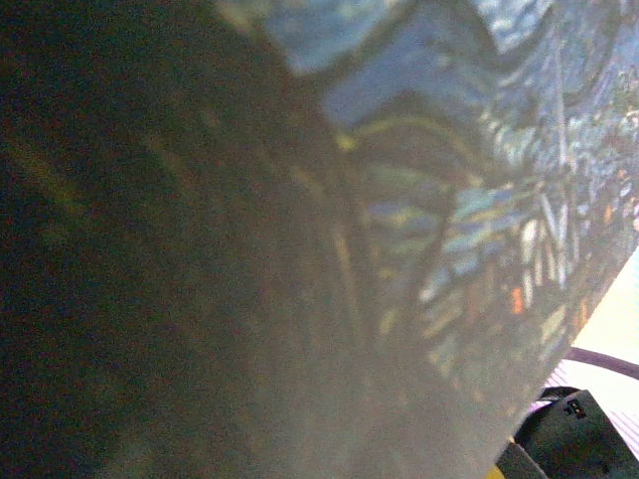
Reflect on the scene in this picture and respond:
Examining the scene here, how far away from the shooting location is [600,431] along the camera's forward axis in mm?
202

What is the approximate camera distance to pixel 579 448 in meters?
0.202

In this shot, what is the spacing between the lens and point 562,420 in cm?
21.0

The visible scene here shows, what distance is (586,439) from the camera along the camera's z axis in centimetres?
20.2

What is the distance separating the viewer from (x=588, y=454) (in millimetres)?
200

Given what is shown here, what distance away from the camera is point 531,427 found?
215 millimetres
